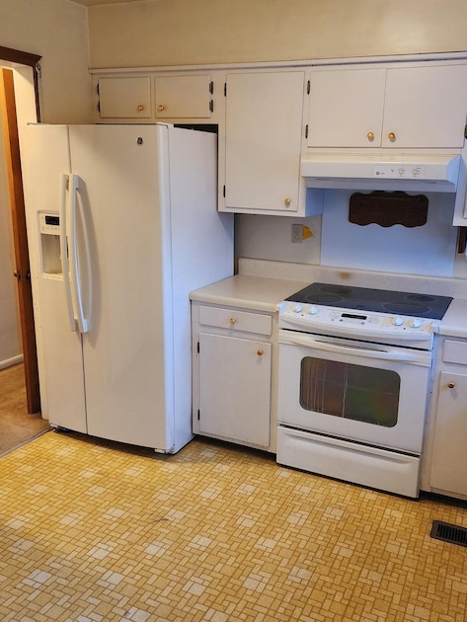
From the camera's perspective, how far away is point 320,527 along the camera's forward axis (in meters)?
2.41

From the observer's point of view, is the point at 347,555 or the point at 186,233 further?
the point at 186,233

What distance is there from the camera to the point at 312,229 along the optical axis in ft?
10.4

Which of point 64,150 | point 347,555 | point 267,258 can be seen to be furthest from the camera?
point 267,258

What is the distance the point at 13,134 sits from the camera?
3.09 metres

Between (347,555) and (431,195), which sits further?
(431,195)

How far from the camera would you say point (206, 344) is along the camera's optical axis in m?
2.98

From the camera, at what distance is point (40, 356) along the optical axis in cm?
331

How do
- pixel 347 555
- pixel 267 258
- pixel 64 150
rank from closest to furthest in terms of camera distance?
pixel 347 555 < pixel 64 150 < pixel 267 258

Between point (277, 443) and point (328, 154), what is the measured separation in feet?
5.06

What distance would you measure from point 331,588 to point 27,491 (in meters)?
1.53

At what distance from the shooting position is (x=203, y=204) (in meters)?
2.97

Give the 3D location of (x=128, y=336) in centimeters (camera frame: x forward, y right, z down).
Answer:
(285, -54, 13)

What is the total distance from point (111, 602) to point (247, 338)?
1.35m

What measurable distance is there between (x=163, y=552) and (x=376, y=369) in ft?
4.06

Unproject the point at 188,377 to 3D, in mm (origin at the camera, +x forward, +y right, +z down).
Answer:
(3033, -251, 372)

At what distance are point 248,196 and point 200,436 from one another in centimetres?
143

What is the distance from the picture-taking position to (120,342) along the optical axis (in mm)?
2876

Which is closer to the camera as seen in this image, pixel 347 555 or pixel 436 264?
pixel 347 555

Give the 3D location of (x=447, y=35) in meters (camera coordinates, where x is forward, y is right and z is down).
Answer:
(2.41, 0.99, -1.28)

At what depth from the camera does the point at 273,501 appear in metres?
2.60

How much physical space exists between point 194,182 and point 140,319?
775 mm

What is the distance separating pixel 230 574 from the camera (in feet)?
7.04
